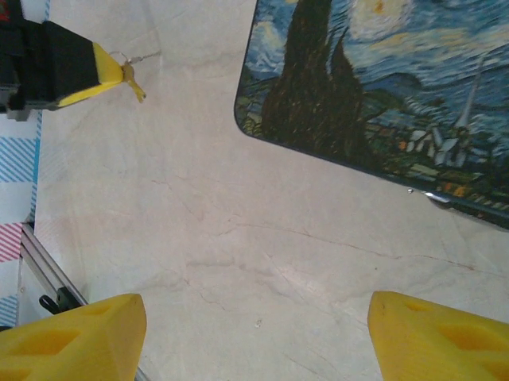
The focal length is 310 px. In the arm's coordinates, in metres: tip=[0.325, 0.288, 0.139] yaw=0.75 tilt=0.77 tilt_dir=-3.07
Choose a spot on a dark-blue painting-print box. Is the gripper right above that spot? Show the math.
Dark-blue painting-print box: pixel (382, 87)
Spot straight below the gripper: (378, 245)
Offset right in the picture: about 0.024 m
Offset up in the picture: about 0.073 m
Picture right, in the arm's axes = (cos(yaw), sin(yaw)) = (cos(0.75), sin(0.75)) = (0.732, 0.682)
Picture up, in the arm's axes = (-sin(yaw), cos(yaw)) = (-0.682, 0.732)
Move = offset right * picture right + offset up * picture up = 0.024 * (0.732, 0.682) + 0.073 * (-0.682, 0.732) = (-0.032, 0.070) m
New position = tip + move = (0.325, 0.288) + (-0.032, 0.070) = (0.293, 0.358) m
Length of the move = sqrt((-0.032)^2 + 0.070^2) = 0.077 m
Lined up (within 0.02 m)? 0.077 >= 0.02, so no
